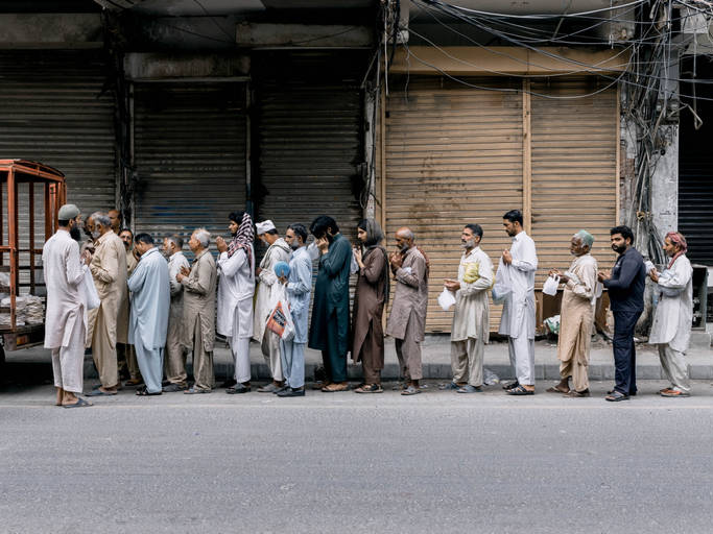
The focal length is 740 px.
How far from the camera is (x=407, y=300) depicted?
8003 mm

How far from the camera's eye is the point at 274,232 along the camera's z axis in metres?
8.21

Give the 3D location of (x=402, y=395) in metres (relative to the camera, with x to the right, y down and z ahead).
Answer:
(0.48, 1.37, 7.87)

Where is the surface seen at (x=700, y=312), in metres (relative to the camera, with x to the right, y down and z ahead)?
(4.93, 0.65, 10.86)

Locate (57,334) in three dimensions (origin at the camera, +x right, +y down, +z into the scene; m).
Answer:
(-2.89, 0.65, 7.03)

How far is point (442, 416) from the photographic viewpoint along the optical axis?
6.75 m

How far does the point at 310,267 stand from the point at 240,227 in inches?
37.2

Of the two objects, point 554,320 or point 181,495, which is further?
point 554,320

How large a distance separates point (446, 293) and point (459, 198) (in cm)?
390

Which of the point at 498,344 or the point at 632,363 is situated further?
the point at 498,344

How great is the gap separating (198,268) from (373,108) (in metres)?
4.70

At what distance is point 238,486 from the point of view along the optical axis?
15.4 ft

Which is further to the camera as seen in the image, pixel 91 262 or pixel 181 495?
pixel 91 262

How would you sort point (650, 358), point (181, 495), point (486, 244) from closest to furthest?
point (181, 495) → point (650, 358) → point (486, 244)

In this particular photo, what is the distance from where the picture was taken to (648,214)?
37.5ft

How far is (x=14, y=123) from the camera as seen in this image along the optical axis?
11353 millimetres

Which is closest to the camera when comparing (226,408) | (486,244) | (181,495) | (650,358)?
(181,495)

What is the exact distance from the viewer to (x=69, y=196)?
11.5 meters

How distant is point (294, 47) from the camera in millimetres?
10991

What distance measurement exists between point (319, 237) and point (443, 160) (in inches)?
162

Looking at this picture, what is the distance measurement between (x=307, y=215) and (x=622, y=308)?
5356 millimetres

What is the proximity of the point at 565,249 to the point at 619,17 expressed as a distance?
11.8ft

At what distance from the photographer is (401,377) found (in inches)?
343
